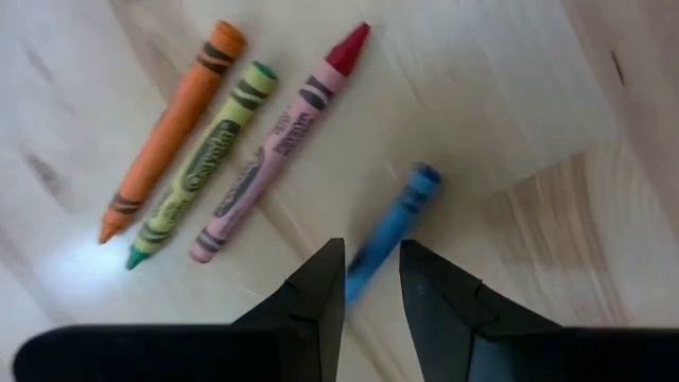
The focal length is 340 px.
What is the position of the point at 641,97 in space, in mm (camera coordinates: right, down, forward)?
(77, -25, 87)

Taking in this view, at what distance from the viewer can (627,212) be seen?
95mm

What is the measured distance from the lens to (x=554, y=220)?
0.10m

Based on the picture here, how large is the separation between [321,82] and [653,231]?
0.10m

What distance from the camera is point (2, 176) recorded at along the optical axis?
0.429ft

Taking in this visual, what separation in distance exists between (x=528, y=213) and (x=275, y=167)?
0.08 metres

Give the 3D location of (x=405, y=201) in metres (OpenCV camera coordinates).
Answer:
(0.019, 0.002, 0.101)

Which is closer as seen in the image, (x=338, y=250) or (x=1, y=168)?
(x=338, y=250)

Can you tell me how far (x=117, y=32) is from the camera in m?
0.11

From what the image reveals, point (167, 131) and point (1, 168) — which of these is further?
point (1, 168)

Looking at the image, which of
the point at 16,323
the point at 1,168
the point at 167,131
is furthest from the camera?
the point at 16,323

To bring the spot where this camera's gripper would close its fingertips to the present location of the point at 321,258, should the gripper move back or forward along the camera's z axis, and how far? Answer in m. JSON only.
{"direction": "back", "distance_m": 0.020}

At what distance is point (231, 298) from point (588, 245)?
0.386 feet

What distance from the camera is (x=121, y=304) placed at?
5.36 inches

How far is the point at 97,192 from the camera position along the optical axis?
0.12 m

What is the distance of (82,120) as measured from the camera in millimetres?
118

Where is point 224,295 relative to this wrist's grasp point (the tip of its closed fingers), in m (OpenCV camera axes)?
(-0.054, 0.018, 0.017)

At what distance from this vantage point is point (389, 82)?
97 mm

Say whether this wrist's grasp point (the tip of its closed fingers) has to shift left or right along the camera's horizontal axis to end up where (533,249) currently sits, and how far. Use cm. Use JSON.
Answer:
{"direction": "right", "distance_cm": 4.7}

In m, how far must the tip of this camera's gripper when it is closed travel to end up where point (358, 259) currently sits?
0.005

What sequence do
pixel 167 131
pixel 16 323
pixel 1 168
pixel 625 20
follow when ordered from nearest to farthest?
pixel 625 20, pixel 167 131, pixel 1 168, pixel 16 323

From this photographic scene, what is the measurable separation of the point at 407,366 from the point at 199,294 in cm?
8.0

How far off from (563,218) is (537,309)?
0.03 meters

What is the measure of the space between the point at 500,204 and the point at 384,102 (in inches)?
1.77

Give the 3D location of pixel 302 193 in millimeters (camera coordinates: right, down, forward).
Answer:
(-13, 0, 110)

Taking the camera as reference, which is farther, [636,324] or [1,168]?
[1,168]

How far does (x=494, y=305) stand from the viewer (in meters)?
0.07
